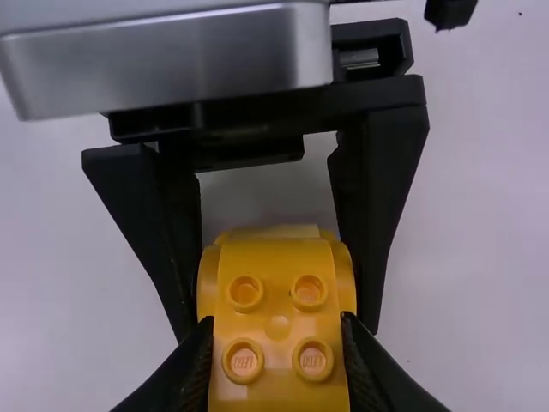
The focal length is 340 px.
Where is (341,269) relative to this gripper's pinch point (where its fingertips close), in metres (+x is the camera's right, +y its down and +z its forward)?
(0.019, -0.018, 0.003)

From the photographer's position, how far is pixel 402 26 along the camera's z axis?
96mm

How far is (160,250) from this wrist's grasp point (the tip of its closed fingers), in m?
0.04

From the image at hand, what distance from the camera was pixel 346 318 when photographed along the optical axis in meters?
0.09

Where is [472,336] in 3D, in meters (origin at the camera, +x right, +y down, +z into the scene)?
(0.076, 0.049, 0.129)

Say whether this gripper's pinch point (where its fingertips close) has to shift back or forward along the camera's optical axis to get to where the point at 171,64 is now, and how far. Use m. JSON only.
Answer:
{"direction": "back", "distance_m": 0.045}

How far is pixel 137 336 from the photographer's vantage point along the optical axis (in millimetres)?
133

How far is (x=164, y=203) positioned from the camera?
0.09 metres

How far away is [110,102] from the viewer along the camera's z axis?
52mm

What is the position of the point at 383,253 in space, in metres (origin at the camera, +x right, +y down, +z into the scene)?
(0.033, 0.013, 0.102)

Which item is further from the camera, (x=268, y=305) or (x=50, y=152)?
(x=50, y=152)

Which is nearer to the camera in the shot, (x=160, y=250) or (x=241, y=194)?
(x=160, y=250)

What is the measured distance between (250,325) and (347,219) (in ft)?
0.17

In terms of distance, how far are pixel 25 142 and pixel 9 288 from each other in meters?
0.09

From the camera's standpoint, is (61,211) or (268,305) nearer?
(268,305)

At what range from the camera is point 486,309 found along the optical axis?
13.4cm

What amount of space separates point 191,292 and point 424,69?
0.641ft

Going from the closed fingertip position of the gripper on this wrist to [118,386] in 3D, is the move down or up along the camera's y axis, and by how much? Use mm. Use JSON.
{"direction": "down", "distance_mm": 31}

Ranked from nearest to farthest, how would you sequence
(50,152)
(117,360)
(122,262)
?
(117,360)
(122,262)
(50,152)

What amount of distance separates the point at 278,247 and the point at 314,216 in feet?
0.21

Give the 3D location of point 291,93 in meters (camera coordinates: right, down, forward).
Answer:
(0.004, -0.030, 0.088)

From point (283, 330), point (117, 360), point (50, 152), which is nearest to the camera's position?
point (283, 330)

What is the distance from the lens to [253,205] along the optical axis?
0.16m

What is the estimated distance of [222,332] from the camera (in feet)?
0.27

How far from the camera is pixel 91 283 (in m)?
0.14

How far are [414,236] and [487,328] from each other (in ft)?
0.15
